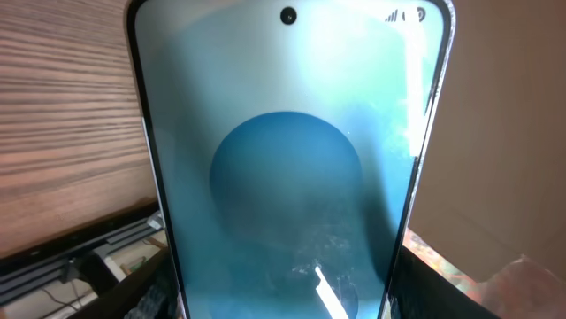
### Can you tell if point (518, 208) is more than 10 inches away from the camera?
Yes

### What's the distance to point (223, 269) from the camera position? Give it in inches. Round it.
3 inches

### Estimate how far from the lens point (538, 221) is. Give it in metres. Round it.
0.75 metres

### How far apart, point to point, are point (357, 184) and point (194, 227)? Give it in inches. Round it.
2 inches

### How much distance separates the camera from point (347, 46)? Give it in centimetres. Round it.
6 centimetres

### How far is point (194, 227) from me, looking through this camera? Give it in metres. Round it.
0.08 metres

